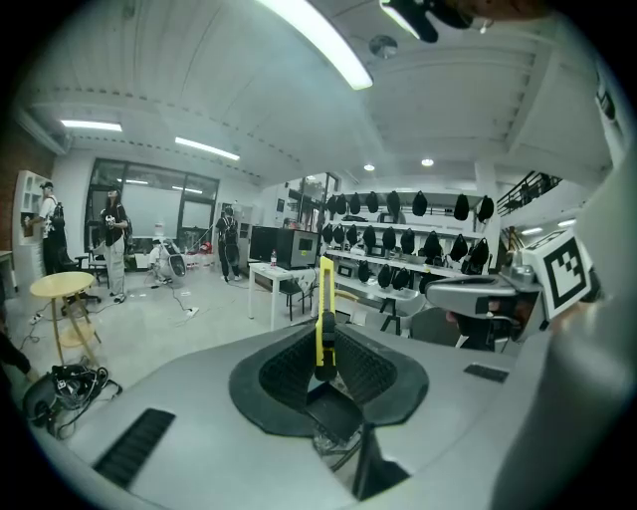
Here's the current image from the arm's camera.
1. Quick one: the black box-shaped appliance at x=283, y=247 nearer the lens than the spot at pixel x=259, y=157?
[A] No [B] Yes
B
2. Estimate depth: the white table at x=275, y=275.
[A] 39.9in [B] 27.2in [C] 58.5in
C
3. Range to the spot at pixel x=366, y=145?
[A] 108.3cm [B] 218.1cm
B
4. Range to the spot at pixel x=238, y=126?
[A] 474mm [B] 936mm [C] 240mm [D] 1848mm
D
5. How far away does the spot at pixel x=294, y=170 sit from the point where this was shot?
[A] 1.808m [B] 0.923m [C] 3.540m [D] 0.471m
C
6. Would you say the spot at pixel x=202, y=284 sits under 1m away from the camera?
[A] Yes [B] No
B
